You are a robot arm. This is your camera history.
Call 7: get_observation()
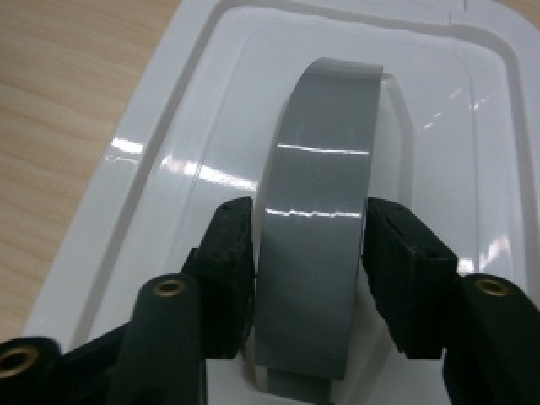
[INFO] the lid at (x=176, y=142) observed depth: 15 centimeters
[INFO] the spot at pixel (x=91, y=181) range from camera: 14 centimeters
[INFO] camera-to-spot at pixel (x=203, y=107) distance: 16 centimeters
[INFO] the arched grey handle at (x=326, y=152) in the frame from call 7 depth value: 9 centimeters
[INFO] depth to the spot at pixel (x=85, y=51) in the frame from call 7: 17 centimeters
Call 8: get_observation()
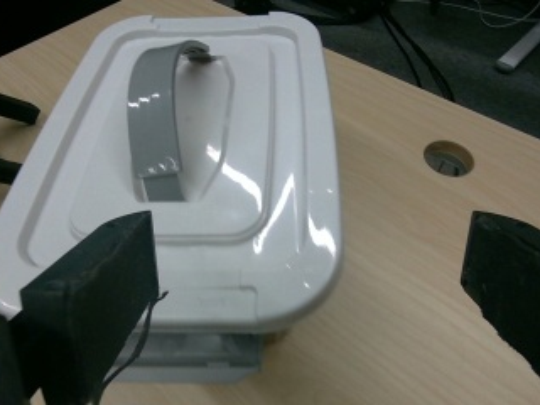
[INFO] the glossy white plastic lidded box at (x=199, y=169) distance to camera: 19 centimeters
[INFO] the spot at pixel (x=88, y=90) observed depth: 24 centimeters
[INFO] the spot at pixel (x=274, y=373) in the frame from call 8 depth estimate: 26 centimeters
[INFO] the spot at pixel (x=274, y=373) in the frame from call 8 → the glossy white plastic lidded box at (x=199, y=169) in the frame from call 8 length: 16 centimeters
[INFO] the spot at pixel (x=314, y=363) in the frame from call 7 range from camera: 8 centimeters
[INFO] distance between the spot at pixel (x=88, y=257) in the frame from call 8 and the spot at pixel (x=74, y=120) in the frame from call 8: 18 centimeters
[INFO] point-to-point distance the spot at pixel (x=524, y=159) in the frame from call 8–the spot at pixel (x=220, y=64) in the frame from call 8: 32 centimeters
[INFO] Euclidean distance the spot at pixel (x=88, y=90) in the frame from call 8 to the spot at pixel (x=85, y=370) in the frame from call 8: 22 centimeters
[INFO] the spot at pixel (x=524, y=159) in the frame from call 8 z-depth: 36 centimeters
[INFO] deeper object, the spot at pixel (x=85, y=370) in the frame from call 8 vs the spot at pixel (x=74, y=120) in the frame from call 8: the spot at pixel (x=74, y=120) in the frame from call 8
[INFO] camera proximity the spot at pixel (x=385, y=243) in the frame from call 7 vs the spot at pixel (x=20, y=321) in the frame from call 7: the spot at pixel (x=385, y=243) in the frame from call 7
